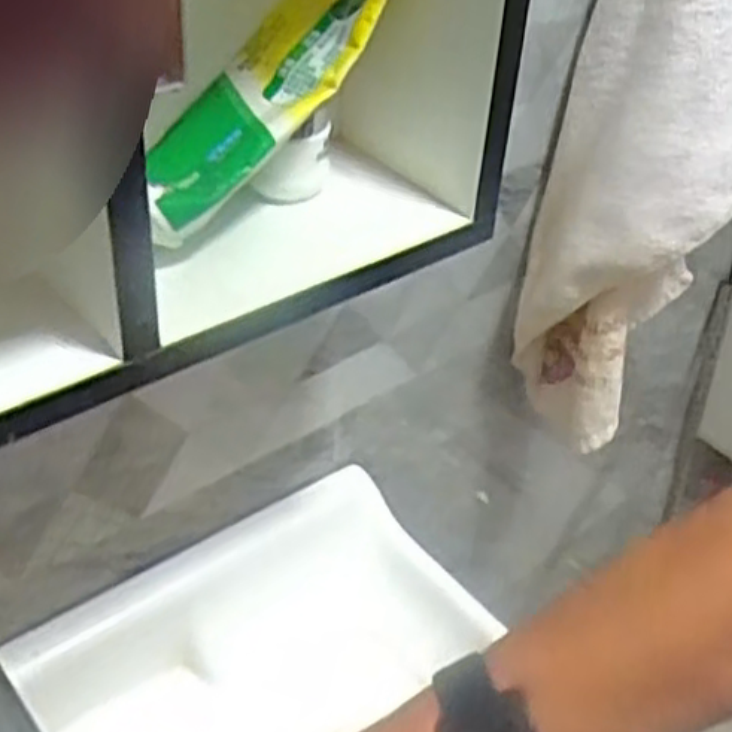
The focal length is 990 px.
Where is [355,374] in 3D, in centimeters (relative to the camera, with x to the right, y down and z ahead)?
(-0.7, 0.6, 67.1)

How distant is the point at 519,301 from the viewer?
0.72m

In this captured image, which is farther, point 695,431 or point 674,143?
point 695,431

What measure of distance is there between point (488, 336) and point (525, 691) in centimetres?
40.9

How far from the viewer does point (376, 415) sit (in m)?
0.72

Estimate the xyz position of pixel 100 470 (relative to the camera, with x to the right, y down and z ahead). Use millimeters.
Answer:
(-149, 58, 568)

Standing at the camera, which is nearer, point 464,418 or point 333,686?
point 333,686

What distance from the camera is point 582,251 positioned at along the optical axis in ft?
2.16

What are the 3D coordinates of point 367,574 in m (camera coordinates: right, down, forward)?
(0.001, 0.137, 0.659)

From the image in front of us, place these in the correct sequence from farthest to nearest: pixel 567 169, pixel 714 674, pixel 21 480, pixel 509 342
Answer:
pixel 509 342
pixel 567 169
pixel 21 480
pixel 714 674

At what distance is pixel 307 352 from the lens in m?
0.62

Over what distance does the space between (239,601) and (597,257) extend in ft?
1.06

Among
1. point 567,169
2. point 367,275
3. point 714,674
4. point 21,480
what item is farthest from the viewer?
point 567,169

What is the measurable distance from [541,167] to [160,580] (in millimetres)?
369

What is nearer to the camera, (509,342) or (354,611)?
(354,611)

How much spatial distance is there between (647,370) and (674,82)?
1.753 ft

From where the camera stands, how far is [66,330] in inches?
15.47

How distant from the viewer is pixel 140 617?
615mm

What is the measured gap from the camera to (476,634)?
0.65 metres

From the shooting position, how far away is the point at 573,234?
0.66m

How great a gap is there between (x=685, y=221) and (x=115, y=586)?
421mm

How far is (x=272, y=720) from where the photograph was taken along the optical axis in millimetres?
639

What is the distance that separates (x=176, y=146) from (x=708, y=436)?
33.57 inches
